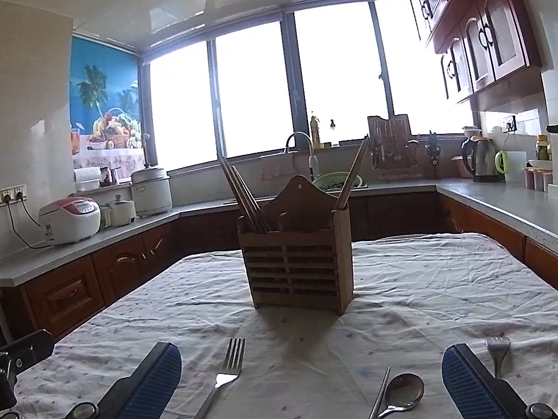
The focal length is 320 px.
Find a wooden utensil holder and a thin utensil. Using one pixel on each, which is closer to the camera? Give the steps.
Wooden utensil holder: at (304, 270), depth ≈ 42.3 cm
Thin utensil: at (406, 390), depth ≈ 23.5 cm
Compare the depths: 23.5 < 42.3
Closer to the camera: thin utensil
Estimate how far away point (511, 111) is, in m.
1.392
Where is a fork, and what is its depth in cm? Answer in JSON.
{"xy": [230, 369], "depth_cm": 31.5}
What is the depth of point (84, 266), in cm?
102.2
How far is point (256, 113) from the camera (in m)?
2.232
